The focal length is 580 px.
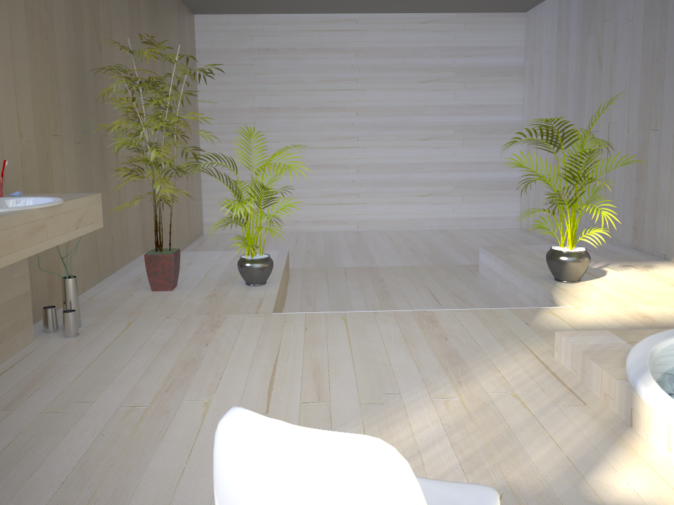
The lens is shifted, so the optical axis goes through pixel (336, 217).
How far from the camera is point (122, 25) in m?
4.96

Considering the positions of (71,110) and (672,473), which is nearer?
(672,473)

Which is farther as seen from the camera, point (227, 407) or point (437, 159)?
point (437, 159)

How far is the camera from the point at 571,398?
2305 mm

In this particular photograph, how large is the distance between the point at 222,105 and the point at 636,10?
5.16 metres

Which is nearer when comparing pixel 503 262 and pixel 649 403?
pixel 649 403

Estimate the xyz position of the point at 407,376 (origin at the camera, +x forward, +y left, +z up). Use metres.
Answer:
(2.54, -0.31, -0.69)

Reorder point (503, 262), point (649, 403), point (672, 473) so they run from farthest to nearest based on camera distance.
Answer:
1. point (503, 262)
2. point (649, 403)
3. point (672, 473)

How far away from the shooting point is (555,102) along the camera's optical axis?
7.13 m

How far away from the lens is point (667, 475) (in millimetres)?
1777

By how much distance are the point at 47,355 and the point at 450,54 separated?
6734mm

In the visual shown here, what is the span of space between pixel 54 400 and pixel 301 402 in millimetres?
1001

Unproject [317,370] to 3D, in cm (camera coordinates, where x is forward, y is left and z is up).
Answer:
(262, 9, -69)

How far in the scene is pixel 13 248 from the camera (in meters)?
2.12

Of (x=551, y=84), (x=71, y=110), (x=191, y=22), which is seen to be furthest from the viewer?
(x=191, y=22)

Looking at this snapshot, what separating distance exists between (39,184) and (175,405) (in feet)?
6.08

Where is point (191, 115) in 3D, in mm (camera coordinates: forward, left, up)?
(7668, 1910, 1346)

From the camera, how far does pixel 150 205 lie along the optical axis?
570 centimetres

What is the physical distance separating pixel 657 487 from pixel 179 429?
1.56 meters

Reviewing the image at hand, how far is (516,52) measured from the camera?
320 inches

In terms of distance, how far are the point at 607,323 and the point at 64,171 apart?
3.43m

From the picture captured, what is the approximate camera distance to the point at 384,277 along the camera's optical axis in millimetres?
5523

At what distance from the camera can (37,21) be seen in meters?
3.45
